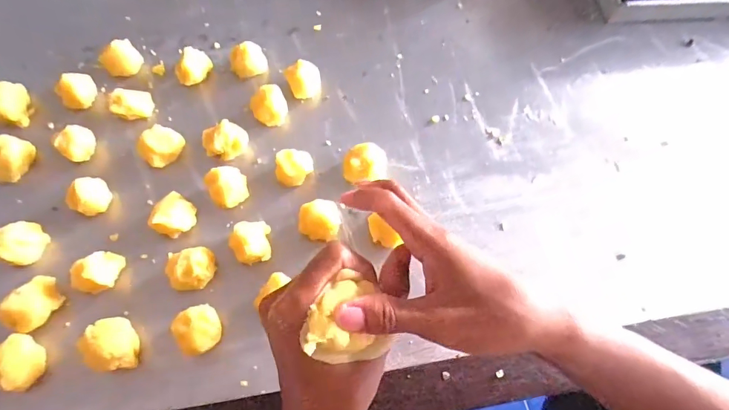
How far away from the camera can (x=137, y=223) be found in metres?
0.347

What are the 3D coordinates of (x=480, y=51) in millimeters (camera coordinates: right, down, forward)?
(123, -163, 445)

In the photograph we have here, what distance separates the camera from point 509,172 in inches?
15.11

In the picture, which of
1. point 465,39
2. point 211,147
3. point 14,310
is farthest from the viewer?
point 465,39

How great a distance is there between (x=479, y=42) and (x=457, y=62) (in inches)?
1.54

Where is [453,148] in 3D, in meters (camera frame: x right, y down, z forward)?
(0.084, -0.053, 0.394)

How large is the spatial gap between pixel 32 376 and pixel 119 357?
2.51 inches

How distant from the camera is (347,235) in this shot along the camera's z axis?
34.7cm

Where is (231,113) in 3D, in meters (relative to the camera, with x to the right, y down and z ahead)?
(-0.127, -0.088, 0.400)

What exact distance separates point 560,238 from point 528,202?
0.132 ft

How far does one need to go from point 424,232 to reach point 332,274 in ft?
0.182

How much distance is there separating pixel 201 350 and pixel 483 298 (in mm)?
197

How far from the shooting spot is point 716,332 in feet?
1.047

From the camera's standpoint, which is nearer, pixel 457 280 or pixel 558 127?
pixel 457 280

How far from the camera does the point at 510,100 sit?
417 mm

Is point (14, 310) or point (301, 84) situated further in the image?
point (301, 84)

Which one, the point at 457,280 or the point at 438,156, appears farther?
the point at 438,156

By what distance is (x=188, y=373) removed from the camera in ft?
0.996

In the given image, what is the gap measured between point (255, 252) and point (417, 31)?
295mm

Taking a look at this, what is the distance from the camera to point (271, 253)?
1.098 feet

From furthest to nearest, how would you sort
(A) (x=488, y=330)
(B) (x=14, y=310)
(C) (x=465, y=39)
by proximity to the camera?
1. (C) (x=465, y=39)
2. (B) (x=14, y=310)
3. (A) (x=488, y=330)

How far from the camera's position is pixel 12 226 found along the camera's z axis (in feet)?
1.042

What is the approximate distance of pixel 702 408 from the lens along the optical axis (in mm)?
224
